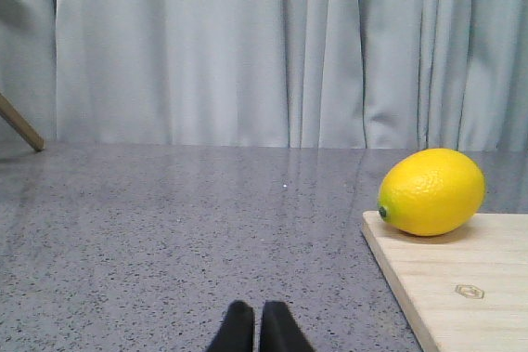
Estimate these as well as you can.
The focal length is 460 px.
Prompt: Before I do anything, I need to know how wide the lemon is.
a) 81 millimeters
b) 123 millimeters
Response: a)

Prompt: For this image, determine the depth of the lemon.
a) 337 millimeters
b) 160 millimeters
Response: a)

